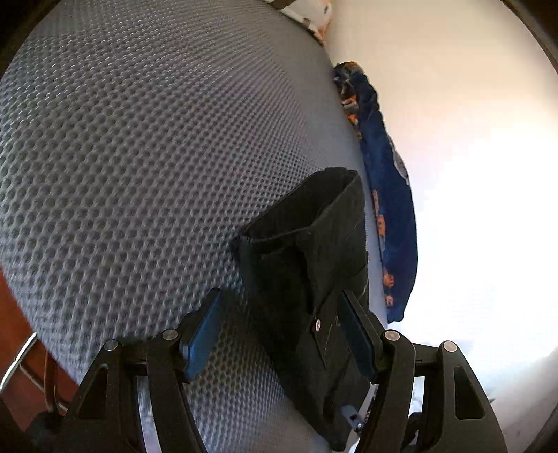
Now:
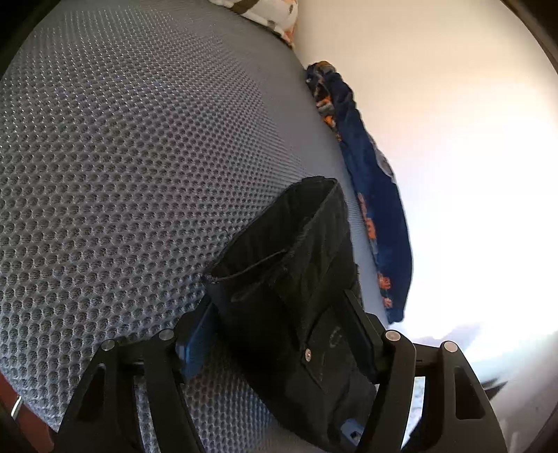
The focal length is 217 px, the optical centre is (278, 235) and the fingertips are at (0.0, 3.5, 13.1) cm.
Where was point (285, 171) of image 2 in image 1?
[310, 160]
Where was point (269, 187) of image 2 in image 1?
[294, 174]
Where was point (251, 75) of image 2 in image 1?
[285, 67]
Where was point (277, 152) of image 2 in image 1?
[304, 141]
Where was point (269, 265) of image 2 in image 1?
[292, 235]
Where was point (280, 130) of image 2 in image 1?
[308, 122]
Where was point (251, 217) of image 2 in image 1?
[277, 199]
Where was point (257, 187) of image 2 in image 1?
[284, 172]
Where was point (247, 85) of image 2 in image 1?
[280, 77]
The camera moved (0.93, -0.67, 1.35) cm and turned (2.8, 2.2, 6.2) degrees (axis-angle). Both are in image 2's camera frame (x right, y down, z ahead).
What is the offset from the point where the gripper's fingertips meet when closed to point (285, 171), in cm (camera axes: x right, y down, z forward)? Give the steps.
Same point in image 1: (310, 160)
Lens distortion: small
Without the rotation = (310, 160) rotated by (-2.8, -2.2, -6.2) degrees = (294, 169)
Parallax in x = 294 - 285 = 9 px, too small to triangulate
Estimated depth ≈ 21.8 cm
Right of the camera ≈ 0.7 cm
Down from the camera ≈ -6.7 cm
From the fingertips = (right, down, depth) - fingertips = (0.7, -6.7, 21.8) - (0.0, 3.5, 13.1) = (0.7, -10.2, 8.7) cm
Would closing now pinch that exact spot? no
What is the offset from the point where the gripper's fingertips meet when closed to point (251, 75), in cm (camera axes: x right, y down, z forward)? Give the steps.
Same point in image 1: (285, 67)
Lens distortion: too large to triangulate
Estimated depth ≈ 19.8 cm
Right of the camera ≈ -3.1 cm
Down from the camera ≈ -18.5 cm
From the fingertips = (right, down, depth) - fingertips = (-3.1, -18.5, 19.8) - (0.0, 3.5, 13.1) = (-3.1, -22.0, 6.7) cm
Would closing now pinch that exact spot? no
